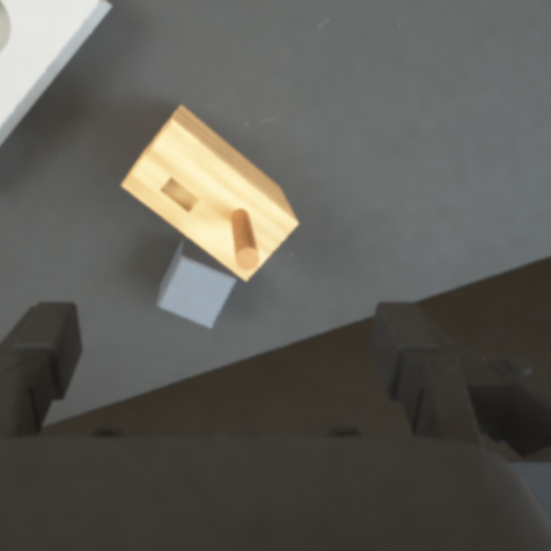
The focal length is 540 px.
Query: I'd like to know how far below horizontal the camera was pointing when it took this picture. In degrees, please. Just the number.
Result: 66
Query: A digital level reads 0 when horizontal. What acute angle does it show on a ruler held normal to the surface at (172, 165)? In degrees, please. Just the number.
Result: 90
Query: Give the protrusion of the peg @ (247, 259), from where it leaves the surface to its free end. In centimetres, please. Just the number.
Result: 4.6
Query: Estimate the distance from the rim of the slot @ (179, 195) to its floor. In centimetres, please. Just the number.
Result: 0.7
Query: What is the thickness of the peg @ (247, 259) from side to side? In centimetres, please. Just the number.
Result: 0.8
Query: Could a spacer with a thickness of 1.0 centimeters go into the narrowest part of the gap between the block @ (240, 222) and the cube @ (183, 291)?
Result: yep
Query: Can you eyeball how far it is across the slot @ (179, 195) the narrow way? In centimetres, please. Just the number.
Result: 0.7
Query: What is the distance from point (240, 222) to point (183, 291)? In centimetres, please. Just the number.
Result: 7.8
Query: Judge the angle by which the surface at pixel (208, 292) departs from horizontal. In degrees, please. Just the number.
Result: 0
